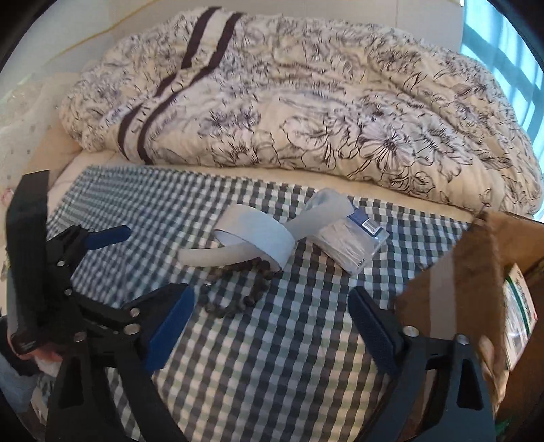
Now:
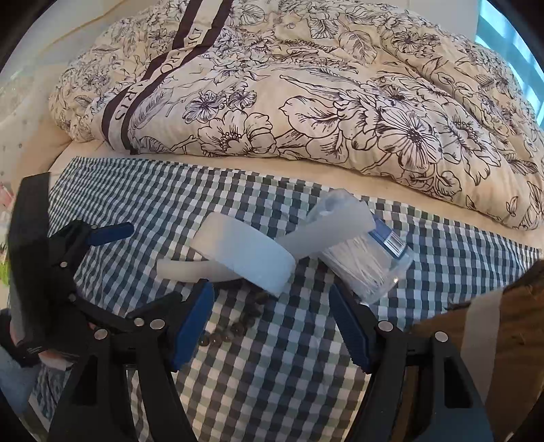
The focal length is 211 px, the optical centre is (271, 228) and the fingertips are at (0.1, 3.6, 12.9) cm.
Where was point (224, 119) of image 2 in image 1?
[234, 136]
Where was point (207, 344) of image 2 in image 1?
[223, 316]
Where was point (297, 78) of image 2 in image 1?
[294, 100]
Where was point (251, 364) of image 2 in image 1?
[260, 331]
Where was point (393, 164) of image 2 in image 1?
[373, 168]
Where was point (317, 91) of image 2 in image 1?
[310, 111]
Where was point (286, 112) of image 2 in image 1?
[285, 129]
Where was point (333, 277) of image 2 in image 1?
[326, 258]
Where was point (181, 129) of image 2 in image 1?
[196, 143]
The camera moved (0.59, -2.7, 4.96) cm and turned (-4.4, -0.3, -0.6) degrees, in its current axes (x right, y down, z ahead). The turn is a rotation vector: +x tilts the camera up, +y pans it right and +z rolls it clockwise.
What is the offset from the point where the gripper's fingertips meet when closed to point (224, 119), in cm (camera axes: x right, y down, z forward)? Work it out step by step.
Match in image 1: (234, 136)
Lens distortion: too large to triangulate
Depth by eye ≈ 23.3 cm
Right of the camera ≈ -5.9 cm
Down from the camera ≈ -13.6 cm
Offset = (right, down, depth) − fingertips = (-5.9, -13.6, 23.3) − (0.1, 3.6, 12.9) = (-6.0, -17.2, 10.4) cm
Between the fingers? no
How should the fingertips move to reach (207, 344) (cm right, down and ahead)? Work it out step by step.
Match in image 1: (223, 316)
Lens distortion: too large to triangulate
Depth by eye ≈ 16.1 cm
Right of the camera ≈ -5.7 cm
Down from the camera ≈ 10.3 cm
Offset = (right, down, depth) − fingertips = (-5.7, 10.3, 16.1) − (0.1, 3.6, 12.9) = (-5.8, 6.7, 3.2) cm
Between the fingers? no
